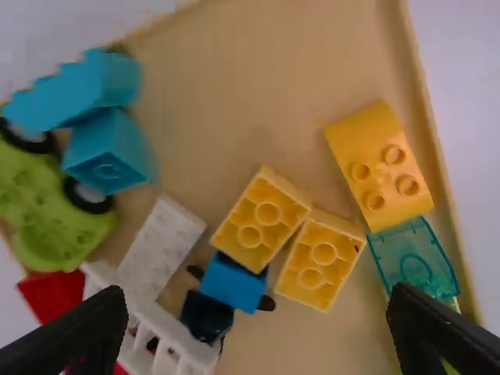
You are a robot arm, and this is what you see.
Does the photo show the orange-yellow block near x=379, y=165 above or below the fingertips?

In the photo, the orange-yellow block near x=379, y=165 is above the fingertips.

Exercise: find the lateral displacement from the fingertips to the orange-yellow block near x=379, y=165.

Should be 2.2 in right.

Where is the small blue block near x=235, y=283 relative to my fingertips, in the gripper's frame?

The gripper should go 0.5 in left, 1.7 in down and 2.1 in forward.

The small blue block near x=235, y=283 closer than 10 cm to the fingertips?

Yes

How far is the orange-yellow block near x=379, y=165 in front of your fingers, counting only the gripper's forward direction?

Close to 2.5 in.

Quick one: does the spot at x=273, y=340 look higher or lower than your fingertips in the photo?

In the photo, the spot at x=273, y=340 appears lower than the fingertips.

